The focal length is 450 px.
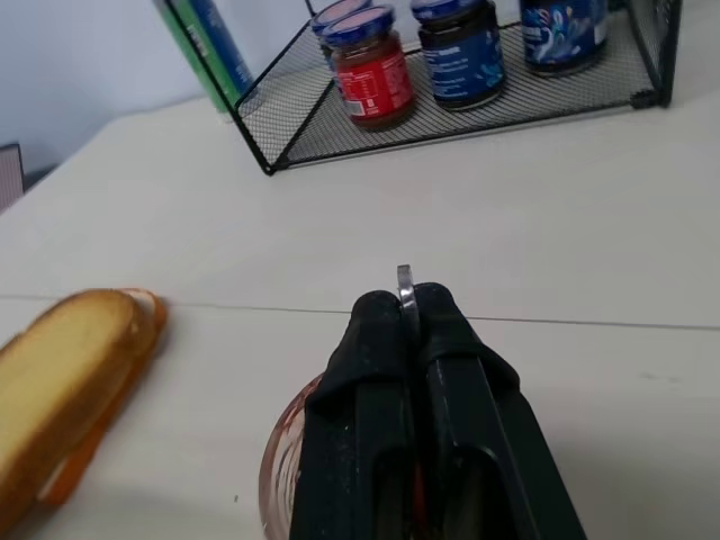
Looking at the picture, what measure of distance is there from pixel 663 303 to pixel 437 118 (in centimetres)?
22.0

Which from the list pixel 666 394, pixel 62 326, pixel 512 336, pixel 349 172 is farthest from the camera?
pixel 349 172

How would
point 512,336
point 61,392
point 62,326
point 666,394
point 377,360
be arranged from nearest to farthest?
point 377,360 → point 666,394 → point 512,336 → point 61,392 → point 62,326

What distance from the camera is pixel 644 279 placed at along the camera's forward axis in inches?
7.49

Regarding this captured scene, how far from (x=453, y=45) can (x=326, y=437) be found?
308 mm

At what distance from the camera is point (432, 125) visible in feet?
1.099

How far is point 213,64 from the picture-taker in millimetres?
469

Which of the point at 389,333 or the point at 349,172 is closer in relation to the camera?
the point at 389,333

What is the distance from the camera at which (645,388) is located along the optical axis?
0.160 m

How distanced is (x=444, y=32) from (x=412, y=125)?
0.070 metres

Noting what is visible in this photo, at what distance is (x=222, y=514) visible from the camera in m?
0.183

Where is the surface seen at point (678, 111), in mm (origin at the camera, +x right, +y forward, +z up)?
(188, 254, 93)

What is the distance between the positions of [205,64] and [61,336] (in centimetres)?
20.7

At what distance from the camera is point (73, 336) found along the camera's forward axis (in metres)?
0.262

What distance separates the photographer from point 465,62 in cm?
30.9

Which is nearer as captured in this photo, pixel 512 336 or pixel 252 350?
pixel 512 336

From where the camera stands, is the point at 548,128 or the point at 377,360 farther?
the point at 548,128

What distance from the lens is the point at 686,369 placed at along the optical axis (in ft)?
0.522

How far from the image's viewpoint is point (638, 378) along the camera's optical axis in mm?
163

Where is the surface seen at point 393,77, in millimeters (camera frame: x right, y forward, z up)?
(30, 336, 148)

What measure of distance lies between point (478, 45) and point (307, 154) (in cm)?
15.9

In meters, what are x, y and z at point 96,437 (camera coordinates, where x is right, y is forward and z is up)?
(-0.137, 0.233, -0.088)

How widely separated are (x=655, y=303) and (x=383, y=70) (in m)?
0.244
